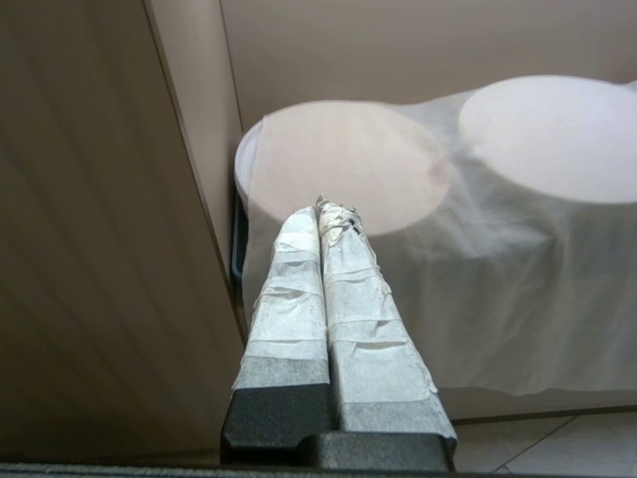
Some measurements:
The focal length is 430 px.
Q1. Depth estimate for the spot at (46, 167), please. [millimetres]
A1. About 288 millimetres.

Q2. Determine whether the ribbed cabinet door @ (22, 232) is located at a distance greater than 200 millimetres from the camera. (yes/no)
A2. Yes.

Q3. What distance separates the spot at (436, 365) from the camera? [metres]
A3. About 0.553 metres.

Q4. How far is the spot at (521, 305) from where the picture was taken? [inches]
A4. About 19.3 inches.

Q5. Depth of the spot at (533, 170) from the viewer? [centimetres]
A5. About 47.4 centimetres.

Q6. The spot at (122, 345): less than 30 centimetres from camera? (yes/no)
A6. No.

